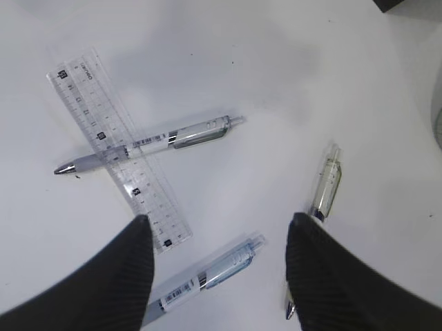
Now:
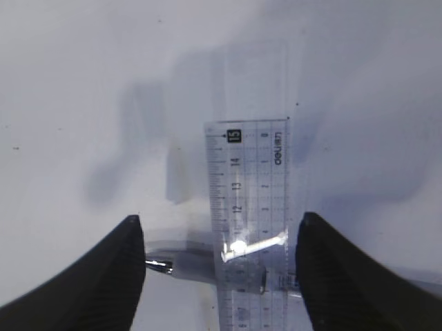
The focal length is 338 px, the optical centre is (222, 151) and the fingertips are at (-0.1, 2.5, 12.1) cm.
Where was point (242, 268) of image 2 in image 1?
[108, 144]
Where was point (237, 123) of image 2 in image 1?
[60, 67]
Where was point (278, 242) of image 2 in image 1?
[117, 120]
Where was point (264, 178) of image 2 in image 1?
[89, 89]
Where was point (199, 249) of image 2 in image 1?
[88, 155]
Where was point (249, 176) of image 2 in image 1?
[82, 91]
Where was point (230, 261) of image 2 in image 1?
[100, 143]
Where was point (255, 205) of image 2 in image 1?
[93, 105]
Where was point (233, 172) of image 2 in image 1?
[73, 92]
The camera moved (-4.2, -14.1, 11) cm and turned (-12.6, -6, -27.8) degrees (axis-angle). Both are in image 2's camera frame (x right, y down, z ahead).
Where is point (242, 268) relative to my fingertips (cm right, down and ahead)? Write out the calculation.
Same point in image 1: (108, 144)
Lens distortion: small
Corrected for the turn = (108, 144) rotated by (12.6, 6, 27.8) degrees = (175, 26)
Shift in y = 26 - 268 = -242 px
Pixels from centre = 26 - 151 = -125 px
Depth = (focal length * move down - pixels from centre * move ahead) / shift = (338 * (-14.1) - (-125) * 11) / (-242) = (-4765.8 - (-1375)) / (-242) = -3390.8 / (-242) = 14.0 cm
Right of the camera = (x - centre x) * depth / focal length = (242 - 222) * 14.0 / 338 = 0.8 cm
Down from the camera = (y - centre y) * depth / focal length = (268 - 151) * 14.0 / 338 = 4.8 cm
Offset = (right, down, depth) - fingertips = (0.8, 4.8, 14.0) - (-0.1, 2.5, 12.1) = (0.9, 2.3, 1.9) cm
Would closing now pinch that exact spot? no
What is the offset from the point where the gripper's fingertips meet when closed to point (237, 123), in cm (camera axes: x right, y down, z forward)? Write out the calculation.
Same point in image 1: (60, 67)
Lens distortion: small
Corrected for the turn = (60, 67) rotated by (12.6, 6, 27.8) degrees = (165, -75)
Shift in y = -75 - 123 = -198 px
Pixels from centre = -75 - 151 = -226 px
Depth = (focal length * move down - pixels from centre * move ahead) / shift = (338 * (-14.1) - (-226) * 11) / (-198) = (-4765.8 - (-2486)) / (-198) = -2279.8 / (-198) = 11.5 cm
Right of the camera = (x - centre x) * depth / focal length = (237 - 222) * 11.5 / 338 = 0.5 cm
Down from the camera = (y - centre y) * depth / focal length = (123 - 151) * 11.5 / 338 = -1.0 cm
Offset = (right, down, depth) - fingertips = (0.5, -1.0, 11.5) - (-0.1, 2.5, 12.1) = (0.6, -3.5, -0.6) cm
Would closing now pinch that exact spot? no
